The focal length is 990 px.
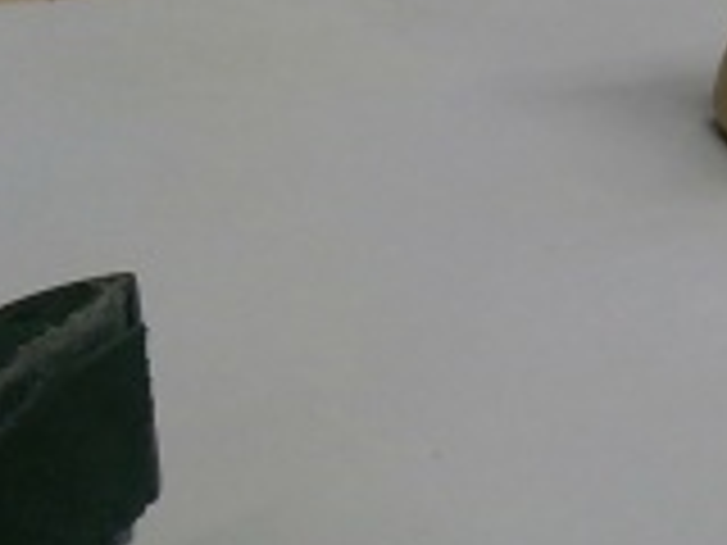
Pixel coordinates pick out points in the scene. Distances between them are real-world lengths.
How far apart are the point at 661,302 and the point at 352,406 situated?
9.5 cm

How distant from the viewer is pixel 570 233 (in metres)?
0.290

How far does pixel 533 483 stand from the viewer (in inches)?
8.42

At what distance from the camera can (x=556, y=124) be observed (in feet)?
1.121

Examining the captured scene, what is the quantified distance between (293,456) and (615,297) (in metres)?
0.104

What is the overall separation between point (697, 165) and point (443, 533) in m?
0.185

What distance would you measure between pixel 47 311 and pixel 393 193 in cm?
22.2

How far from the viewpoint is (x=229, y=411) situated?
0.743ft

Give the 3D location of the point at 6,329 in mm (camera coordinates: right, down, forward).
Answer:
(-26, 4, 80)

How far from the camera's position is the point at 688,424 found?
230 mm

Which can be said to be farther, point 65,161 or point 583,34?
point 583,34

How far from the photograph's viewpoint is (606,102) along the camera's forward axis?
14.18 inches

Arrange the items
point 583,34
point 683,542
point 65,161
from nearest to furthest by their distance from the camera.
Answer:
point 683,542 < point 65,161 < point 583,34

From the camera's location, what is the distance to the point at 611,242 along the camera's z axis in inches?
11.31

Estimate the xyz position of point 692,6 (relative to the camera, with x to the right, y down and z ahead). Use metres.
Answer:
(0.157, -0.128, 0.450)

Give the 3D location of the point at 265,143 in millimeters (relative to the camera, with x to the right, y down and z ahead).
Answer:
(-29, -40, 316)

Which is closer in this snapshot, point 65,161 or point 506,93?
point 65,161

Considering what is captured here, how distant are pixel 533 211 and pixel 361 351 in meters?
0.084

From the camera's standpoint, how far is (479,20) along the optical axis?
0.408 m

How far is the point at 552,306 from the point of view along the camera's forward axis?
0.262 metres

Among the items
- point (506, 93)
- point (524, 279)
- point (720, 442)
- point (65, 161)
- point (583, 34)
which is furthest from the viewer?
point (583, 34)

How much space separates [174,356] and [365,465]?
0.176 feet

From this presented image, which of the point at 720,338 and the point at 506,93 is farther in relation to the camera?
the point at 506,93
